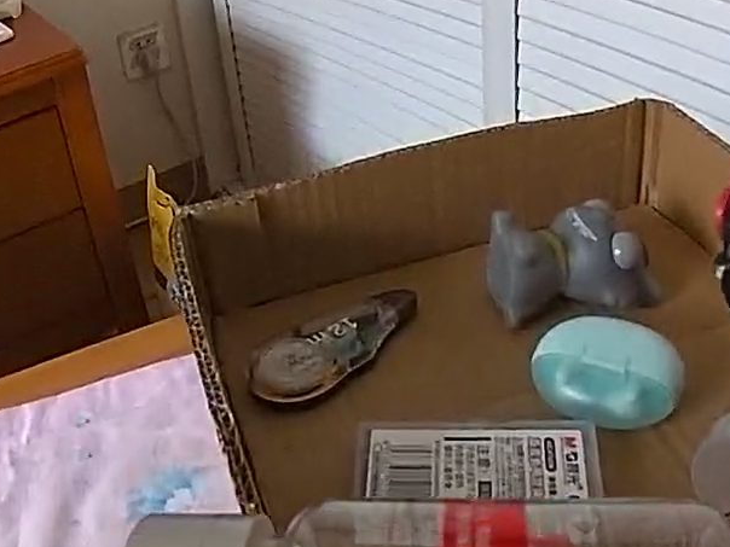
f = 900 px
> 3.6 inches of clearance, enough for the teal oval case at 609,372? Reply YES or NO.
YES
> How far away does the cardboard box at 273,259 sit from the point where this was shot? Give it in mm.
414 millimeters
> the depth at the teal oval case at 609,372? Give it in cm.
33.4 centimeters
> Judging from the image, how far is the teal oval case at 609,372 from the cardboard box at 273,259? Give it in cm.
17.0 centimeters
